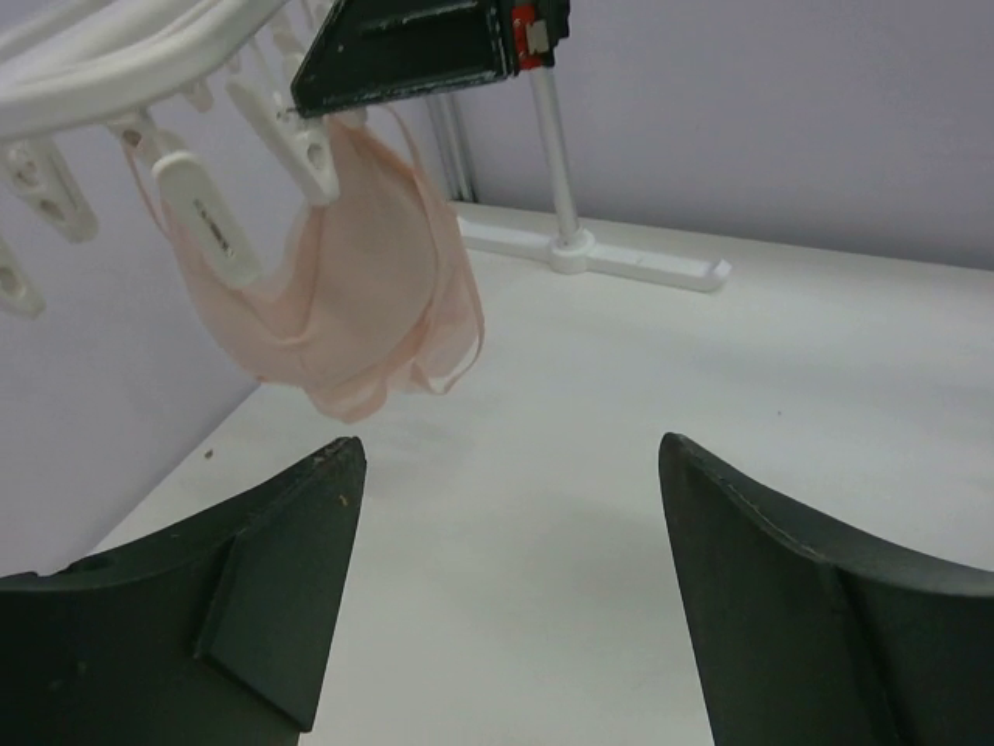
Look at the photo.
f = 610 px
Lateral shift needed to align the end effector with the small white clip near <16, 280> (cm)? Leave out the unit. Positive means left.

+19.4

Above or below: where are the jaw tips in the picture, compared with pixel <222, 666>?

above

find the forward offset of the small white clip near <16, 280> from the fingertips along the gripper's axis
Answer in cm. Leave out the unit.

9.6

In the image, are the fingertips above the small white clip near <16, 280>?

no

